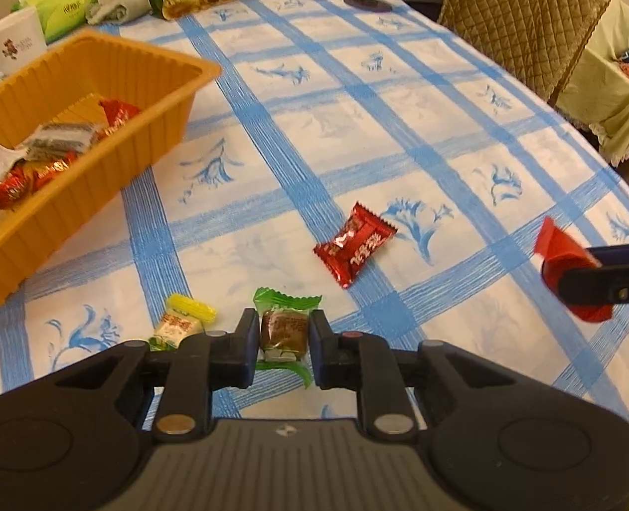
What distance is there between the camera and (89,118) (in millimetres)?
305

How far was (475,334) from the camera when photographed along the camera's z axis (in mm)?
224

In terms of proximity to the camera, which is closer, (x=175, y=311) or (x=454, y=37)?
(x=175, y=311)

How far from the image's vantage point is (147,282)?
8.66 inches

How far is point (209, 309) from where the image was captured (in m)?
0.211

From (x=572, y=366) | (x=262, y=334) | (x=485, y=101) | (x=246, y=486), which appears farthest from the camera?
(x=485, y=101)

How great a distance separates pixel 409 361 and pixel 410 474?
1.83 inches

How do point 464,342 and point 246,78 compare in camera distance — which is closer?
point 464,342

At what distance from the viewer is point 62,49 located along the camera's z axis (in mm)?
275

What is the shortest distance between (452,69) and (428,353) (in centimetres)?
46.0

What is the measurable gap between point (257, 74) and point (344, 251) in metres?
0.245

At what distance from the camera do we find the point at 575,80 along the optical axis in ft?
4.634

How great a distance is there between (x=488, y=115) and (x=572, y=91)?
1.728 m

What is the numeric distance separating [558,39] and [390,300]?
0.838 meters

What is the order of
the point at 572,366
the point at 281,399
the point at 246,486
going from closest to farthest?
the point at 246,486, the point at 281,399, the point at 572,366

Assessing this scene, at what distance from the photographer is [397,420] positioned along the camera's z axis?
0.209 feet

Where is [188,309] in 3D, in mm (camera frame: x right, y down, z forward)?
(-73, 32, 207)

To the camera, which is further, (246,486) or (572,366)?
(572,366)

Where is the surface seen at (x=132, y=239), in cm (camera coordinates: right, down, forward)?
(-12.6, -1.0, 23.6)

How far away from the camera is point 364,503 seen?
4.5 cm

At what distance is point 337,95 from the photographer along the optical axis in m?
0.355

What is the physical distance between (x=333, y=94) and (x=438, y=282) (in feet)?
0.736

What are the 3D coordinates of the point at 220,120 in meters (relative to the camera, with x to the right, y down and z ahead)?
(-0.085, -0.123, 0.316)
